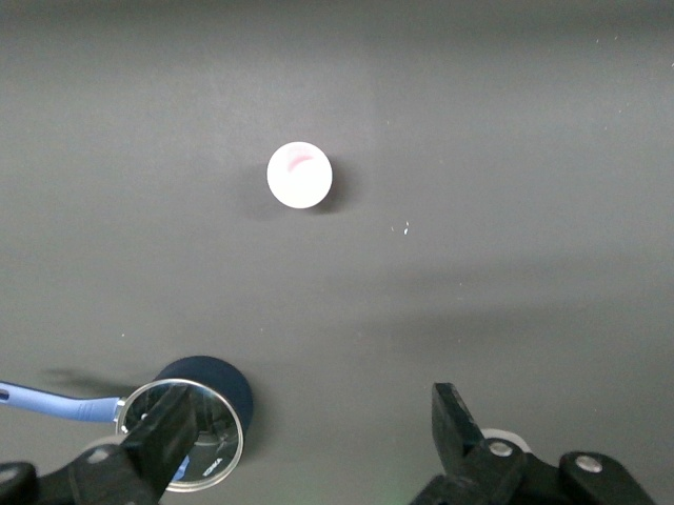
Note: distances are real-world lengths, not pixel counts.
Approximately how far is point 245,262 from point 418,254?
246 mm

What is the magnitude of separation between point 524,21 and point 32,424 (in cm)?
92.3

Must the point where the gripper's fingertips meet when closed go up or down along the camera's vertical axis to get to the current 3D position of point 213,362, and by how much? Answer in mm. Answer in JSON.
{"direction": "down", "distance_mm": 95}

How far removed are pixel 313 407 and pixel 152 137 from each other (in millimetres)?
456

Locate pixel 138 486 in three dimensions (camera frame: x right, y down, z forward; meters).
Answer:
(-0.043, 0.049, 0.087)

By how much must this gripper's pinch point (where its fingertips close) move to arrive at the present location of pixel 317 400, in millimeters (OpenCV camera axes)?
(-25, 158, 461)

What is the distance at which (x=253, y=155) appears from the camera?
0.554 metres

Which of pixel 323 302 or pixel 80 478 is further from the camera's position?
pixel 323 302

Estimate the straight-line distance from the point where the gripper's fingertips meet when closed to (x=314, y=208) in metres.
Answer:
0.424

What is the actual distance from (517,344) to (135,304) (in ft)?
1.864

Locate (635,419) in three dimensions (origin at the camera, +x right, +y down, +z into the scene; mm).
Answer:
(454, 250, 622)

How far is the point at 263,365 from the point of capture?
2.018ft

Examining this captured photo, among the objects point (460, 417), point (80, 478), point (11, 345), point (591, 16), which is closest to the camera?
point (80, 478)

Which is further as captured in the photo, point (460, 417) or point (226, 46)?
point (226, 46)

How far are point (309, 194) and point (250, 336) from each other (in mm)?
243

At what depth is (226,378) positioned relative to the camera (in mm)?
592

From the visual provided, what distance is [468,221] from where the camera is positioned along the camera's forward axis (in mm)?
566

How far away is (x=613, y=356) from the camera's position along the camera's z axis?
603mm

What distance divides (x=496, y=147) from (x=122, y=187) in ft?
1.692

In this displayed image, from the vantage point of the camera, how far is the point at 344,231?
0.573 m

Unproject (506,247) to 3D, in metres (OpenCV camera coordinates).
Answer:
(0.233, -0.013, 0.573)

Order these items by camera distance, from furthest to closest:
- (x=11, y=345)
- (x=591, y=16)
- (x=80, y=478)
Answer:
(x=11, y=345)
(x=591, y=16)
(x=80, y=478)

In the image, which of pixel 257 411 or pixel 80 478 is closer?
pixel 80 478

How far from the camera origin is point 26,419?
0.636 meters

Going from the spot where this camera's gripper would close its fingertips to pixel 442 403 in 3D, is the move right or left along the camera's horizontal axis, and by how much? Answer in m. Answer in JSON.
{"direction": "right", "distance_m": 0.044}

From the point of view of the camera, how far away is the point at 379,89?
1.751ft

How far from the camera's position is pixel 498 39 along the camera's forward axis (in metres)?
0.518
